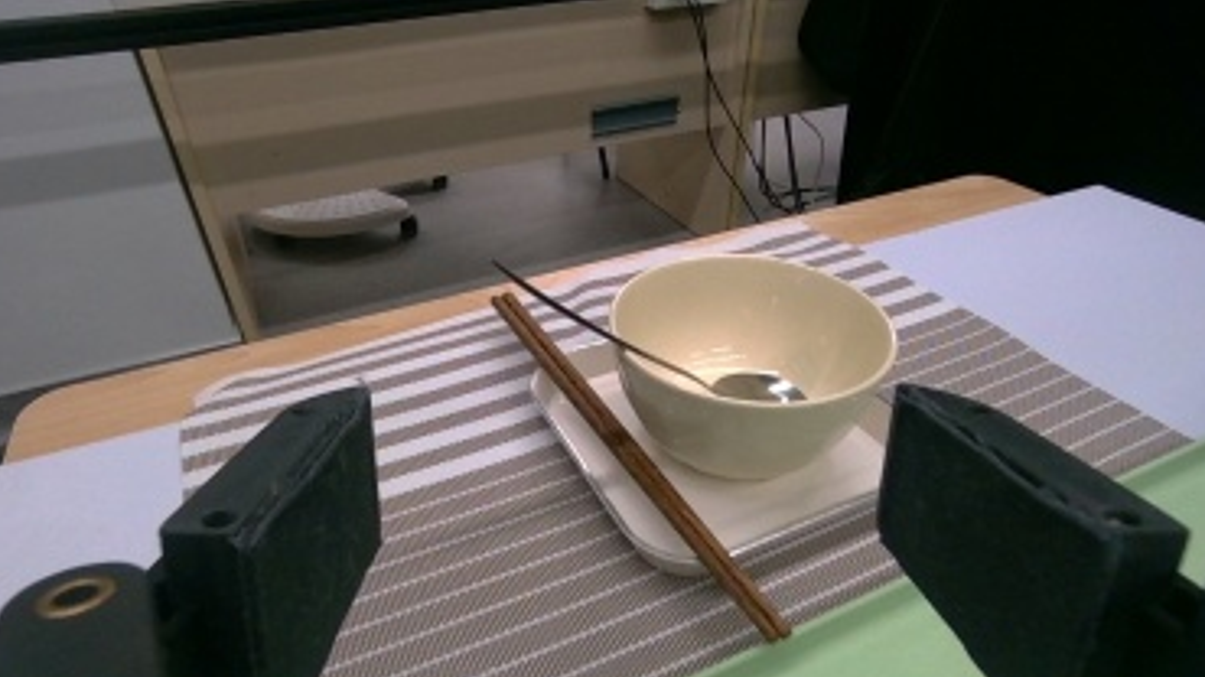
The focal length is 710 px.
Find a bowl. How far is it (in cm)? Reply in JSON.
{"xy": [727, 314], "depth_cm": 35.6}
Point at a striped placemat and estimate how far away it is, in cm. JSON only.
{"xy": [519, 626], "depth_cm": 26.5}
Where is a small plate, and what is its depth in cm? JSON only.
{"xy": [750, 509], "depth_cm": 30.3}
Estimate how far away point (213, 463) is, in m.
0.341
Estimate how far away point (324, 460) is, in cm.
8.1
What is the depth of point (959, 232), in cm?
51.6
